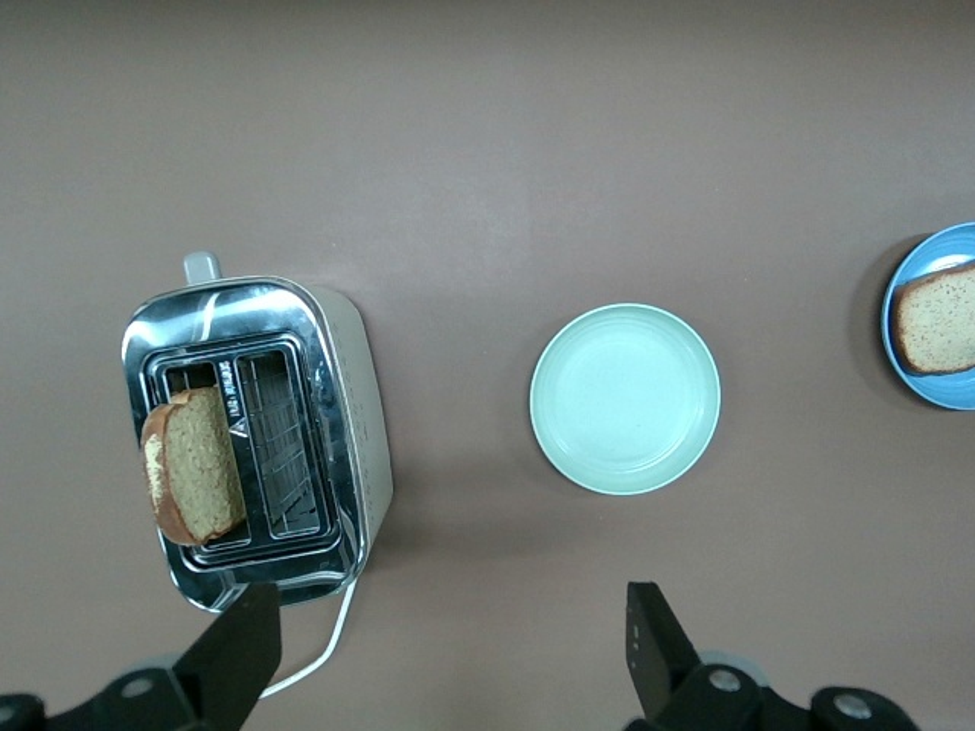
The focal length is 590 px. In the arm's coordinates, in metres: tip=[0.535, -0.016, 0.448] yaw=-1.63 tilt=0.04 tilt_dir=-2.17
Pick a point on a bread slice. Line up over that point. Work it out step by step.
Bread slice: pixel (188, 453)
Going straight down, the gripper lands at: (467, 384)
Gap right in the picture ≈ -0.192 m
Gap up in the picture ≈ -0.015 m
Picture right, in the arm's axes = (cos(yaw), sin(yaw)) = (cos(-1.63), sin(-1.63)) = (-0.059, -0.998)
Picture up, in the arm's axes = (-sin(yaw), cos(yaw)) = (0.998, -0.059)
Move = gap right * picture right + gap up * picture up = -0.192 * (-0.059, -0.998) + (-0.015) * (0.998, -0.059) = (-0.004, 0.193) m
New position = tip + move = (0.535, -0.016) + (-0.004, 0.193) = (0.531, 0.177) m
Distance to move = sqrt((-0.004)^2 + 0.193^2) = 0.193 m
Lined up already (within 0.02 m)? 0.193 >= 0.02, so no
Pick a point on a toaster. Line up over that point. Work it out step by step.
Toaster: pixel (282, 346)
Going straight down, the gripper lands at: (467, 384)
Gap right in the picture ≈ -0.131 m
Gap up in the picture ≈ 0.055 m
Picture right, in the arm's axes = (cos(yaw), sin(yaw)) = (cos(-1.63), sin(-1.63)) = (-0.059, -0.998)
Picture up, in the arm's axes = (-sin(yaw), cos(yaw)) = (0.998, -0.059)
Move = gap right * picture right + gap up * picture up = -0.131 * (-0.059, -0.998) + 0.055 * (0.998, -0.059) = (0.063, 0.127) m
New position = tip + move = (0.535, -0.016) + (0.063, 0.127) = (0.598, 0.111) m
Distance to move = sqrt(0.063^2 + 0.127^2) = 0.142 m
Lined up already (within 0.02 m)? 0.142 >= 0.02, so no
